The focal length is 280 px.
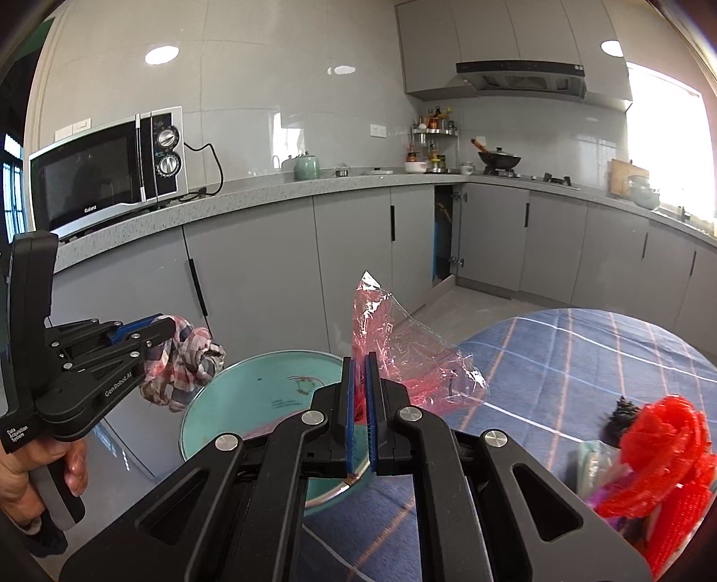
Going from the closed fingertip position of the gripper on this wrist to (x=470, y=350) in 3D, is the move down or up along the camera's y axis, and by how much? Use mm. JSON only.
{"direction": "down", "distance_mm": 30}

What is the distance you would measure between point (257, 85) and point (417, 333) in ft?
4.67

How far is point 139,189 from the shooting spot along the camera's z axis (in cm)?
48.4

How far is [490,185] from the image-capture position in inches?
57.26

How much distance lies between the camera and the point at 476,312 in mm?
1528

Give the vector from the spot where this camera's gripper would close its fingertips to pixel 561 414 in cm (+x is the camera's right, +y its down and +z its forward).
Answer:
(19.8, 8.0, 6.2)

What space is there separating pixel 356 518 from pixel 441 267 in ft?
6.07

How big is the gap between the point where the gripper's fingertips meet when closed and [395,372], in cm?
1.8

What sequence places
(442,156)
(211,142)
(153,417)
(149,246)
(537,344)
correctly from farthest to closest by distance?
(442,156) → (211,142) → (153,417) → (149,246) → (537,344)

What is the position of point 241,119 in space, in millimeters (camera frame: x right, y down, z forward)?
(-522, -804, 1015)

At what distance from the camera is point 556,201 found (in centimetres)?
120.4

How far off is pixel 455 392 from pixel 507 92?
2368mm

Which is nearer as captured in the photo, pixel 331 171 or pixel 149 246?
pixel 149 246

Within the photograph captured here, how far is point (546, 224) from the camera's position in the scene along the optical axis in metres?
1.30

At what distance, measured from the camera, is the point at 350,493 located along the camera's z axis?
164mm

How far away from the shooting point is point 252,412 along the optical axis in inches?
13.46

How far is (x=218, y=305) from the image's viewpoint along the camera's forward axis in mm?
637

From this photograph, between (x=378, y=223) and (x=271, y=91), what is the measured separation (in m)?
0.89

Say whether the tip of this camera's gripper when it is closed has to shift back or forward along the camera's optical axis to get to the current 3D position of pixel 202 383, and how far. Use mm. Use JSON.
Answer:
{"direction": "forward", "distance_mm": 74}

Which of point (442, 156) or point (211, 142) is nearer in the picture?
point (211, 142)

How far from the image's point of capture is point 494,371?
25.8 centimetres

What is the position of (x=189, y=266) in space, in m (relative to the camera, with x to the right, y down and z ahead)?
(-0.379, -0.062, 0.555)

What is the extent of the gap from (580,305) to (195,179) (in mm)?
2179

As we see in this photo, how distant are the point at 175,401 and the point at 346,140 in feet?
5.49

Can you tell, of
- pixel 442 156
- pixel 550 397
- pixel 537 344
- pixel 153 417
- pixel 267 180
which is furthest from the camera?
pixel 442 156

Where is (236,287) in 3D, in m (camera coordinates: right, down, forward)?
(-0.303, -0.016, 0.665)

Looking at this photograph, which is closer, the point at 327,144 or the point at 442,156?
the point at 327,144
